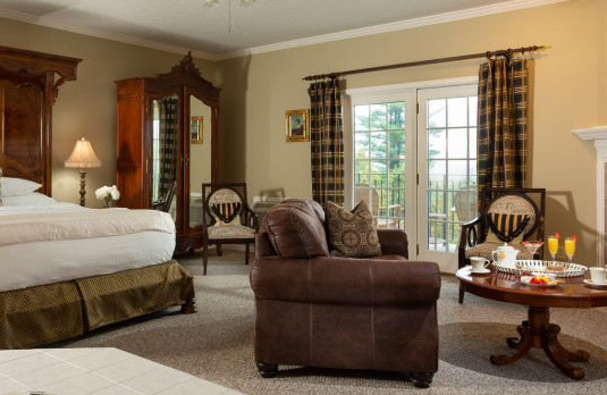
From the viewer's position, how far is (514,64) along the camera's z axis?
503cm

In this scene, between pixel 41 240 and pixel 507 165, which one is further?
pixel 507 165

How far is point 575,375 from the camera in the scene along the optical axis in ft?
9.43

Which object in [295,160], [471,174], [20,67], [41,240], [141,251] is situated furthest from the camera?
[295,160]

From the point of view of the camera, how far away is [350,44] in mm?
6003

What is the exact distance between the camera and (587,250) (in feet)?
16.0

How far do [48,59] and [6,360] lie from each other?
3.95 m

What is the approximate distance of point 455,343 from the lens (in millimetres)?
3432

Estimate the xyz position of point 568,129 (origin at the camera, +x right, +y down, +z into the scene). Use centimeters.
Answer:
(230, -59, 495)

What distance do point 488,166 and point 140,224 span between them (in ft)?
10.6

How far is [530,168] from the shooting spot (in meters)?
5.12

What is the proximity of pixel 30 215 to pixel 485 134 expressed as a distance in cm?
398

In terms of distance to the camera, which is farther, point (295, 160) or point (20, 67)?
point (295, 160)

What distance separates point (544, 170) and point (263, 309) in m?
3.40

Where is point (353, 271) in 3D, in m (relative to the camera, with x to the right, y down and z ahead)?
(0.24, 0.36, 2.65)

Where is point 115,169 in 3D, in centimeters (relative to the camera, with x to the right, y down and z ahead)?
(-213, -31, 581)

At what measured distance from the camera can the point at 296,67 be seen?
6.40 metres

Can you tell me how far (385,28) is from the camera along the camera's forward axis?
5727 mm

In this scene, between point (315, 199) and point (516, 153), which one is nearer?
point (516, 153)

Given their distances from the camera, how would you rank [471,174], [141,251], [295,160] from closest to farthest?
1. [141,251]
2. [471,174]
3. [295,160]

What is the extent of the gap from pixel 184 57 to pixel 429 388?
5062mm

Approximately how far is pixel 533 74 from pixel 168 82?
143 inches

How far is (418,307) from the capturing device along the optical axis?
2661 mm
